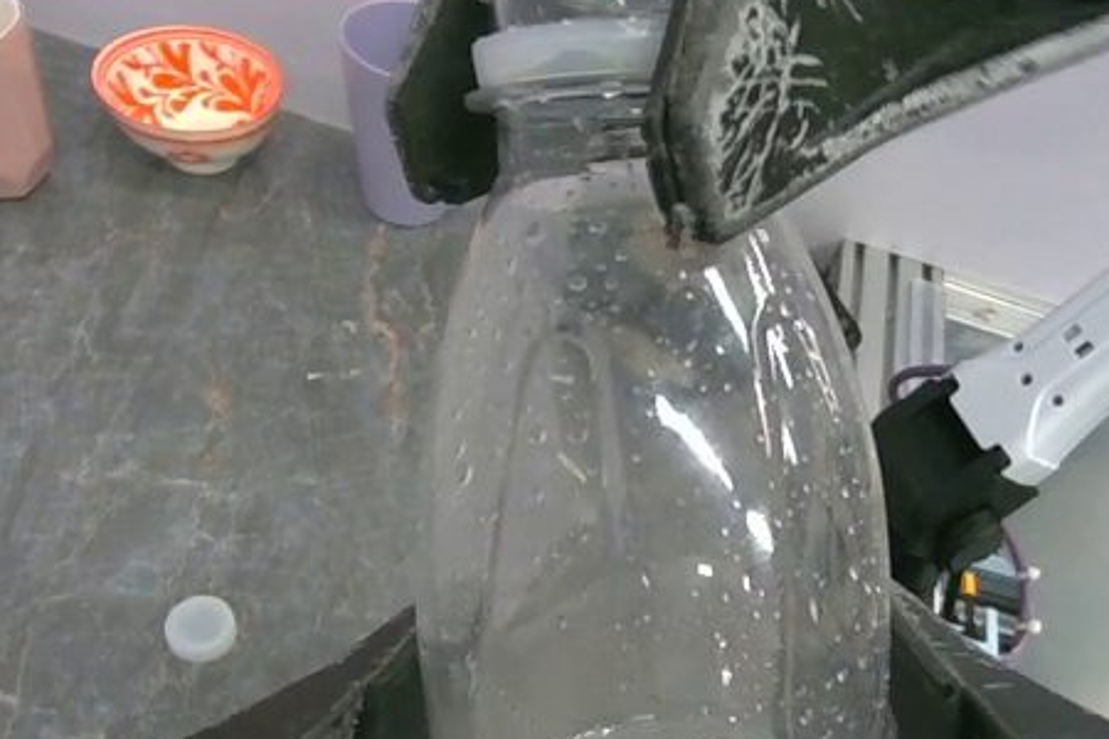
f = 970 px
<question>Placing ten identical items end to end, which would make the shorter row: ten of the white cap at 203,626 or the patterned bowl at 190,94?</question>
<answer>The white cap</answer>
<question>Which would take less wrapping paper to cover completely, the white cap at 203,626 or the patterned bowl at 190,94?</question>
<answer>The white cap</answer>
